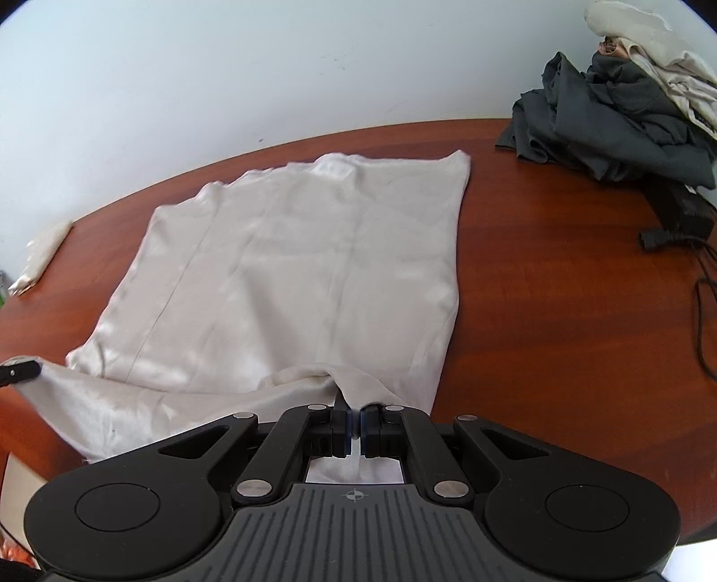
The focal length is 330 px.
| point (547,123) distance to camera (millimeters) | 370 |
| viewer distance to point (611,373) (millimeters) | 218 |
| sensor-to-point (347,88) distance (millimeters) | 521 |
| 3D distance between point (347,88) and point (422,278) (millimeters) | 444 |
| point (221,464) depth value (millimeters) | 63 |
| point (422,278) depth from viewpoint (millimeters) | 313 |
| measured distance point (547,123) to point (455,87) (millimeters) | 213 |
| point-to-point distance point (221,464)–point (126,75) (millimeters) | 813 |
